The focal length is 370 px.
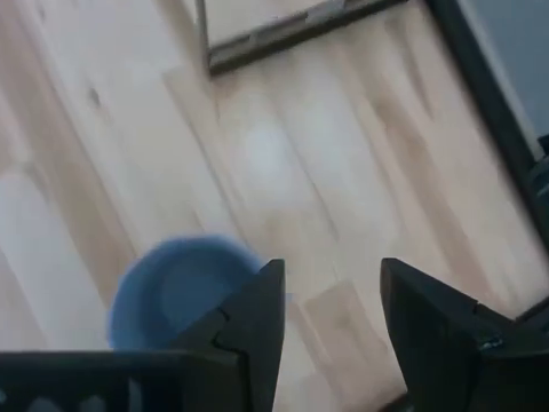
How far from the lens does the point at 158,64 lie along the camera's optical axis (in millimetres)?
302

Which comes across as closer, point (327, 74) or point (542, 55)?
point (327, 74)

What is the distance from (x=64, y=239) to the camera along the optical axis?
27.8 centimetres

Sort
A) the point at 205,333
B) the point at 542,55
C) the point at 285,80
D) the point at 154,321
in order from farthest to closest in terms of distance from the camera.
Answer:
1. the point at 542,55
2. the point at 285,80
3. the point at 154,321
4. the point at 205,333

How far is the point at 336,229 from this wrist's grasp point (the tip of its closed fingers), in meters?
0.201

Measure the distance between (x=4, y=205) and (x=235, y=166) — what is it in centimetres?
16.7

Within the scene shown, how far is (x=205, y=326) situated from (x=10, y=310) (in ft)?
0.886

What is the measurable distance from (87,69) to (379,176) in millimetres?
248

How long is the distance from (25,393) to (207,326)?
32 millimetres

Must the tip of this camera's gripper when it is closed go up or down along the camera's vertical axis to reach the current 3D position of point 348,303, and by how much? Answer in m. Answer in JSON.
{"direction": "down", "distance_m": 0.061}

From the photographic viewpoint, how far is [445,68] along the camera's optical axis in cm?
33.2

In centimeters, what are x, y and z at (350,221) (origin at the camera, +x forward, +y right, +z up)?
(30.8, 6.4, -1.3)

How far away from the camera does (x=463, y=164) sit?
327mm

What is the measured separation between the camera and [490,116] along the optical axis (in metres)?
0.325

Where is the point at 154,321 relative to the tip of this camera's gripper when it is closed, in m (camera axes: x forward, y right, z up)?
(0.160, -0.101, -0.063)

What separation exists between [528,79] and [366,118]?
1308 mm

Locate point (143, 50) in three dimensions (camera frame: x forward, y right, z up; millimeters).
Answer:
(301, -104, 123)

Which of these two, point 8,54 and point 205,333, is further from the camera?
point 8,54

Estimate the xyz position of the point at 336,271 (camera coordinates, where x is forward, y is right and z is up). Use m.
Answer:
(0.302, 0.051, -0.054)

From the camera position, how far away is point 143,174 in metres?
0.291

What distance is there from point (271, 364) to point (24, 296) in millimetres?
260

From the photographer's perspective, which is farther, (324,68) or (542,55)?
(542,55)

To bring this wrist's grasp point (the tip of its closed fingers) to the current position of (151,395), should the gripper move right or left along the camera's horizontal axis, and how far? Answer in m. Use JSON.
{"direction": "left", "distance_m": 0.029}

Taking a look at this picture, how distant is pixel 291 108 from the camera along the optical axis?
310 mm

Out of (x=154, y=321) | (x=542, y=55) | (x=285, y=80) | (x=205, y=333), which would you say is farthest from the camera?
(x=542, y=55)

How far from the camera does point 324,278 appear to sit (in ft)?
0.985

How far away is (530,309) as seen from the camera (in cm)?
32.0
